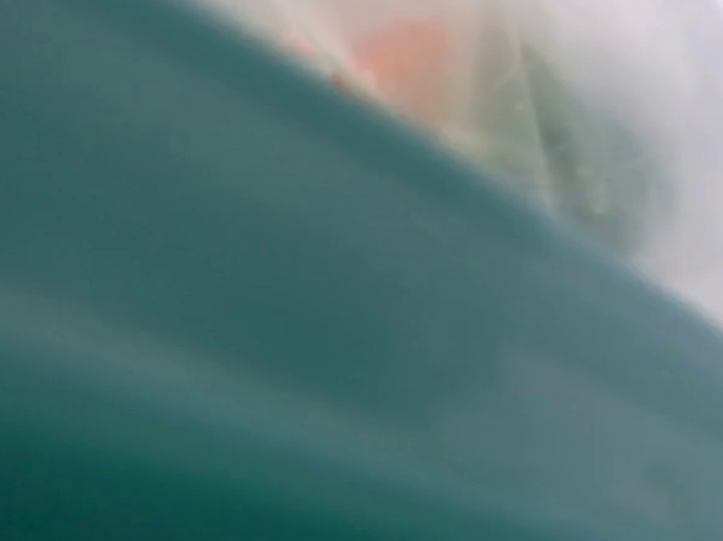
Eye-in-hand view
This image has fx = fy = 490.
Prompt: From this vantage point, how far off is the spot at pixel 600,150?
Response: 18.7 cm

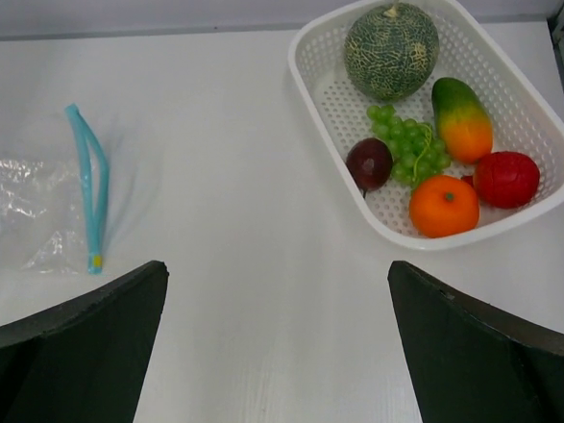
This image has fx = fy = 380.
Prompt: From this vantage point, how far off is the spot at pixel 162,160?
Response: 55.6 cm

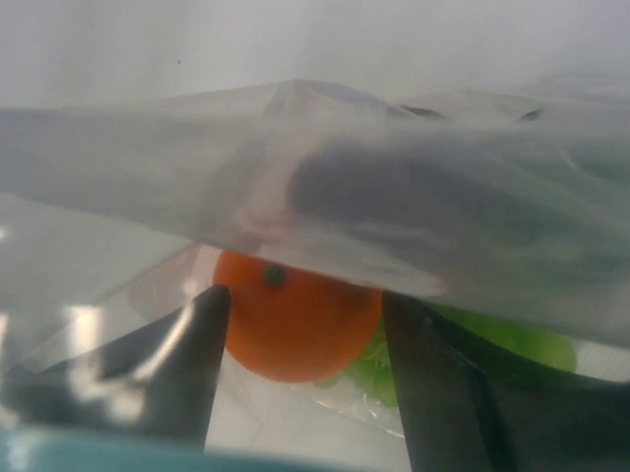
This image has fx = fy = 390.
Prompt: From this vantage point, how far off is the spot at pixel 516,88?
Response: 18.0 cm

